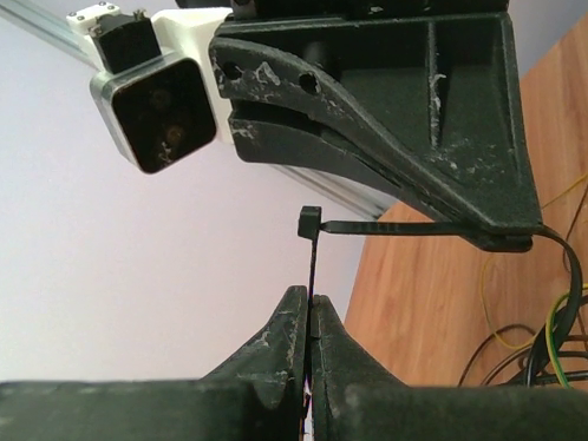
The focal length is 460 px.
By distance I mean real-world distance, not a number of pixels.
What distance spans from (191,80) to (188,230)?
0.571 metres

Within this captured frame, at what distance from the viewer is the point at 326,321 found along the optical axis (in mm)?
110

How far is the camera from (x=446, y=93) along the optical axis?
0.474ft

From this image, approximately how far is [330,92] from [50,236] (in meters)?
0.630

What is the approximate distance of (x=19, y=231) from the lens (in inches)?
25.51

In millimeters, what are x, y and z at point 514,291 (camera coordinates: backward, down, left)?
(-393, 62, -193)

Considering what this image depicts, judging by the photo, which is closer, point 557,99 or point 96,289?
point 557,99

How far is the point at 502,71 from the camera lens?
0.465ft

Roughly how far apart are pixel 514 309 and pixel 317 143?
0.297m

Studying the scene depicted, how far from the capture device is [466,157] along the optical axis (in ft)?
0.412

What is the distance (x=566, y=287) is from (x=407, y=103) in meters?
0.273

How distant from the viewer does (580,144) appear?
41.2 centimetres

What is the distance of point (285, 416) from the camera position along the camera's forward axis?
0.135 feet

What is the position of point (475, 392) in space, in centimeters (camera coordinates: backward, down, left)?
(-3.3, 1.3, -1.3)

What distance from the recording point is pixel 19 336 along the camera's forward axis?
57.5 cm

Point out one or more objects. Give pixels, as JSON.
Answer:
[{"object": "zip tie", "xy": [385, 229]}]

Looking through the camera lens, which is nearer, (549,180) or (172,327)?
(549,180)

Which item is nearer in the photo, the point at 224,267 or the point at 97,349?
the point at 97,349
